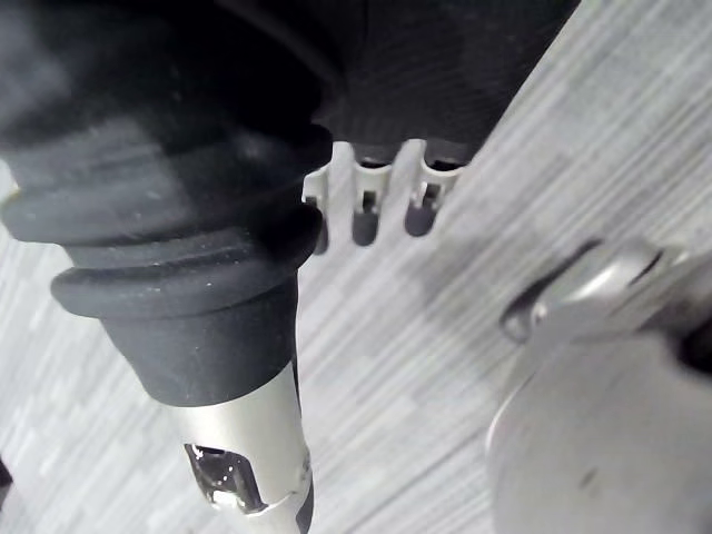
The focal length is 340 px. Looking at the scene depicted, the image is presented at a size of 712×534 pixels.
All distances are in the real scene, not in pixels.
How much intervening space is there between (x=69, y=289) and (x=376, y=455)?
1.975ft

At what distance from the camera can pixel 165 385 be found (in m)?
0.072

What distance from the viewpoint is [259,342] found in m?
0.073

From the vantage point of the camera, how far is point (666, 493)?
12.8 cm

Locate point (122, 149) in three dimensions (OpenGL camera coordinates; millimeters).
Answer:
(-31, 18, -45)

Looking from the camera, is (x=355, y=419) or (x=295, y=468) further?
(x=355, y=419)

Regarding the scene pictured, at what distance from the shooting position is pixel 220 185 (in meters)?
0.051

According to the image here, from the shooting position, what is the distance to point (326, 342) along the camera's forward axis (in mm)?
588

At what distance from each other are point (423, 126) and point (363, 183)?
2.47 inches

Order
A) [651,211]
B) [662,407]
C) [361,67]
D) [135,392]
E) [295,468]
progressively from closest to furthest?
[361,67] → [295,468] → [662,407] → [651,211] → [135,392]

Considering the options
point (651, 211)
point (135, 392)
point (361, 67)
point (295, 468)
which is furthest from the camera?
point (135, 392)

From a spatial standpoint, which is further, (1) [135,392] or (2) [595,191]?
(1) [135,392]

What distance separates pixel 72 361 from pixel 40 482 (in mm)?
414

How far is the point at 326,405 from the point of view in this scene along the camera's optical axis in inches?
23.59

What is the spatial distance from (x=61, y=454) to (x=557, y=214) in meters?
1.222

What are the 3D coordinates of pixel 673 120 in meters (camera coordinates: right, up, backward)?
(0.406, 0.205, -0.414)

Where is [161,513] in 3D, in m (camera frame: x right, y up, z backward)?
(-0.421, -0.516, -0.748)

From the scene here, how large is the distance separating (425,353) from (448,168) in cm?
42.6

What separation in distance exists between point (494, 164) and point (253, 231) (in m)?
0.507

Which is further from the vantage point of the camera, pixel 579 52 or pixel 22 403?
pixel 22 403

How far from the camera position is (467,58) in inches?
2.74

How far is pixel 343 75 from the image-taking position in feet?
0.214

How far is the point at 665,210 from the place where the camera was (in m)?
0.424
